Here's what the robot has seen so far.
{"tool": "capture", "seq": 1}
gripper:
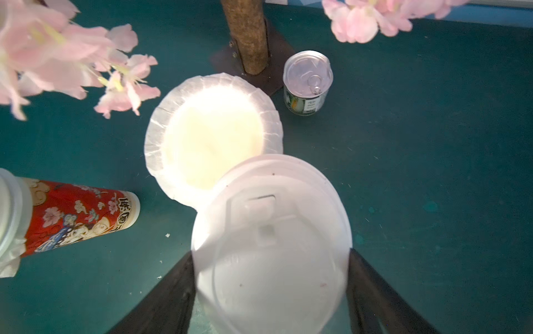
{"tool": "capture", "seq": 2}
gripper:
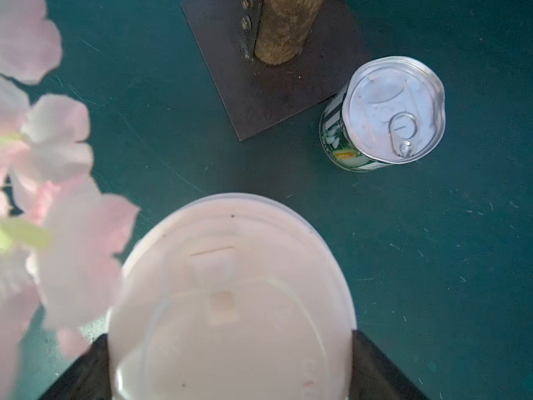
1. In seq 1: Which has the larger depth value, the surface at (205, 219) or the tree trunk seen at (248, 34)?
It would be the tree trunk seen at (248, 34).
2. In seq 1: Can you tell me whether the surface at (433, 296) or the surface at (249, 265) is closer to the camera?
The surface at (249, 265) sits closer.
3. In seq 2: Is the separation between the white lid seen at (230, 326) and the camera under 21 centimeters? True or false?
true
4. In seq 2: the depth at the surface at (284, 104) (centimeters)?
Around 27.8 centimeters.
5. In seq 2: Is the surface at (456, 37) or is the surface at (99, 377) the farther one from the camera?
the surface at (456, 37)
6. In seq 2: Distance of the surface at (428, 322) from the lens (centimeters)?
Maybe 28.6 centimeters.
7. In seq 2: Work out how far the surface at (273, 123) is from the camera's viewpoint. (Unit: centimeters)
27.6 centimeters from the camera.
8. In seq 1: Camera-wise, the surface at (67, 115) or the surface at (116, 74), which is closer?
The surface at (116, 74).
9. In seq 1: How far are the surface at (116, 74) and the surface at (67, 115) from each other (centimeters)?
Around 40.5 centimeters.
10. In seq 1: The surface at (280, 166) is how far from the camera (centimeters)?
Estimated at 9.4 centimeters.
